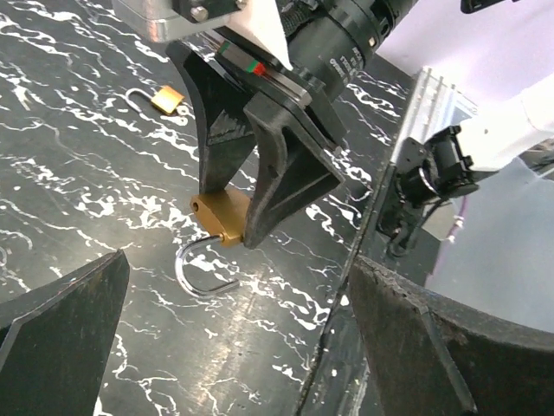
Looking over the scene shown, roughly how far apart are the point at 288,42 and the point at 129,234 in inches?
12.83

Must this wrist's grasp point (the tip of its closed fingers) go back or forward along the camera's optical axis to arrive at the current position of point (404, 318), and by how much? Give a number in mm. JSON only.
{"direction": "back", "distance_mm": 49}

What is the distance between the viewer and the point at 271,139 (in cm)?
17.9

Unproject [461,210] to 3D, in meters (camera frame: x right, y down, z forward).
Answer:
(0.317, 0.004, 0.678)

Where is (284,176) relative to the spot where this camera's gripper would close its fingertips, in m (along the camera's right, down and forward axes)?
(0.021, -0.037, 0.072)

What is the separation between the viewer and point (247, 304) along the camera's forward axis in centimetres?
46.8

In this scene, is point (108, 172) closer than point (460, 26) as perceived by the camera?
Yes

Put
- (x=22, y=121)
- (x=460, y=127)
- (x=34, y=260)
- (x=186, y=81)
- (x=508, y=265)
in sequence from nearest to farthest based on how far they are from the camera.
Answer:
(x=186, y=81), (x=34, y=260), (x=22, y=121), (x=460, y=127), (x=508, y=265)

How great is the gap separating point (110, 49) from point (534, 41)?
0.684 meters

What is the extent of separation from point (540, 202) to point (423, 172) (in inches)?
14.20

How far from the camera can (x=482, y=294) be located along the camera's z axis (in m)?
0.632

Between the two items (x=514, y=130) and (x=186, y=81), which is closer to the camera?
(x=186, y=81)

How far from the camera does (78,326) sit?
0.099 meters

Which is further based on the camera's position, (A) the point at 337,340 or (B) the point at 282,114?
(A) the point at 337,340

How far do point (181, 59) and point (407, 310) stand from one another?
6.67 inches

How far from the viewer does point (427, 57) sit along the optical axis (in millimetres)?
753

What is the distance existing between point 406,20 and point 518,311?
1.770ft

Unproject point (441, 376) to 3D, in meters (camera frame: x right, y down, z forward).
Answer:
(0.035, 0.036, 0.082)

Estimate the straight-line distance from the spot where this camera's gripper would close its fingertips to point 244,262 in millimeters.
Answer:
342

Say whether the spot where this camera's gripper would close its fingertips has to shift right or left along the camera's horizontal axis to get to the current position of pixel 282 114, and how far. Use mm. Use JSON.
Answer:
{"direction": "right", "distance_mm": 19}

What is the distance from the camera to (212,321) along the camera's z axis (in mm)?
444

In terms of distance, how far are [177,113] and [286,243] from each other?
23.9 centimetres

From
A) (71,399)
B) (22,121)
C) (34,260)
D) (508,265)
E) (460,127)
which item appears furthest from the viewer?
(508,265)

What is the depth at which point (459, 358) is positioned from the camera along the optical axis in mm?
76

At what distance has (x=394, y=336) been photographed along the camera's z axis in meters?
0.106

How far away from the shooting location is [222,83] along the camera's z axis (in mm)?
226

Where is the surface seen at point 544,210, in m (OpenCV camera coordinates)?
(0.514, 0.004, 0.769)
